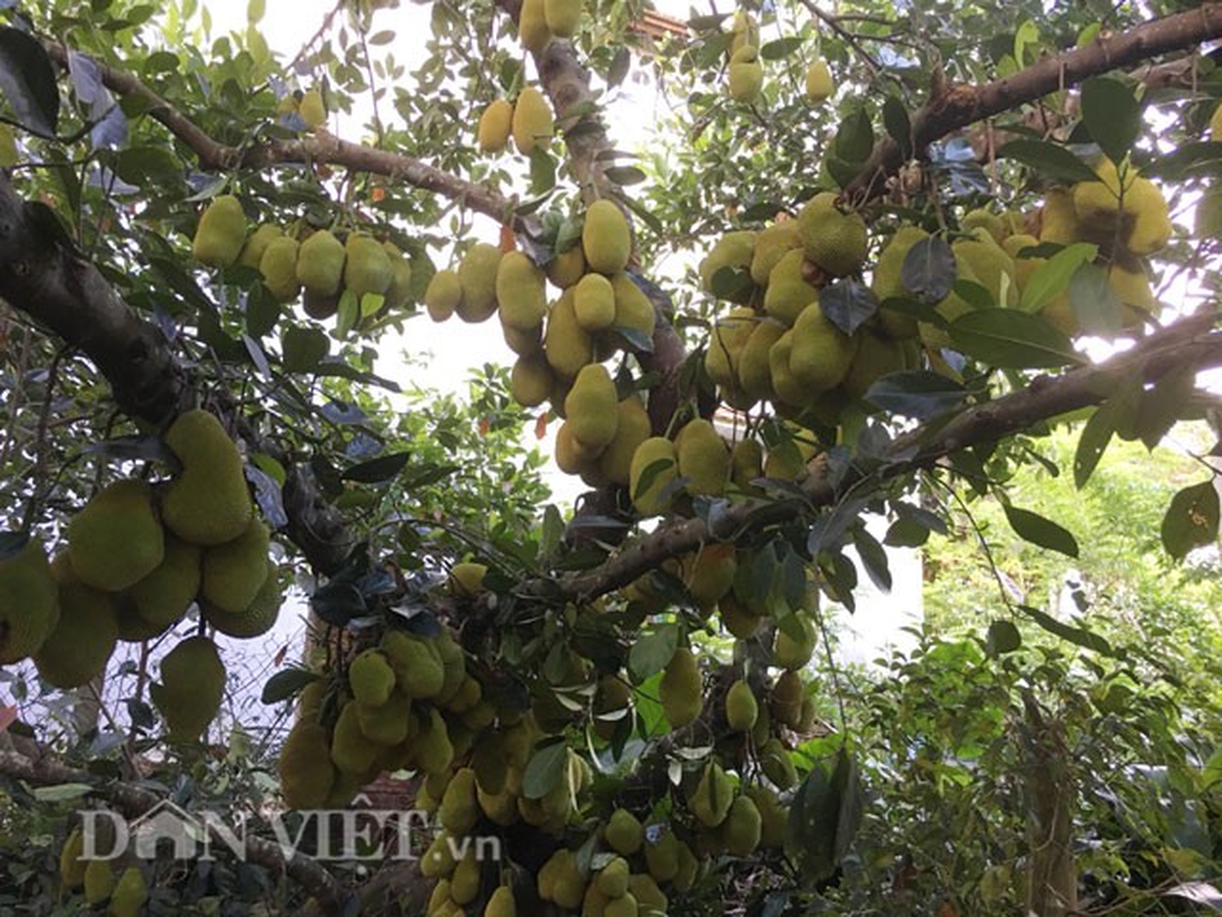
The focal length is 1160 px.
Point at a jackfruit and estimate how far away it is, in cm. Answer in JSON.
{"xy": [77, 633], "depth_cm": 269.0}
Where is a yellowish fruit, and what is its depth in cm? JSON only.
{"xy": [205, 482], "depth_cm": 277.8}
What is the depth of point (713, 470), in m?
3.694
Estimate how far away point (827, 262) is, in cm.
309.9
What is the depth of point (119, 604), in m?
2.801
